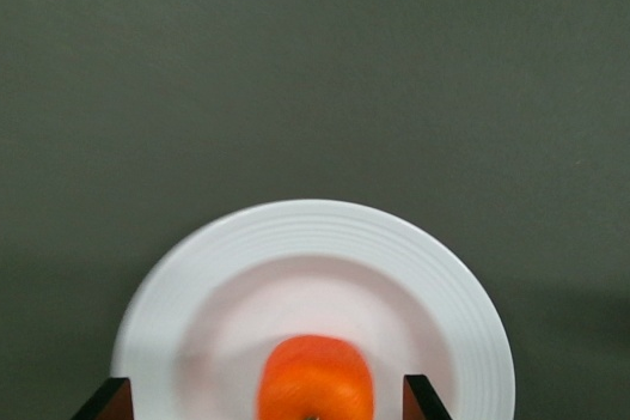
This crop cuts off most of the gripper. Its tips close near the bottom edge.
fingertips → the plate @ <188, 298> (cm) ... 11
